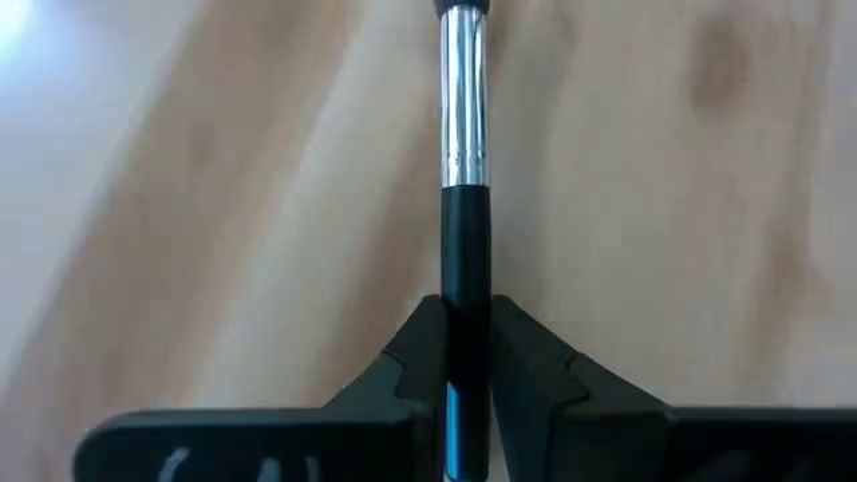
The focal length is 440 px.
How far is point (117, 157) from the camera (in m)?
0.11
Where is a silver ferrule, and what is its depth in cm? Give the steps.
Pixel: (462, 20)
Edges: (441, 96), (487, 95)
Size in pixels = sqrt((487 - 441)**2 + (96 - 95)**2) = 46 px
Actual size ~ 1.1 cm
Depth = focal length * actual size / size in pixels = 440 * 1.1 / 46 = 10.5 cm
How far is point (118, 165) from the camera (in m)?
0.11
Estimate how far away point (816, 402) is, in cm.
10.6
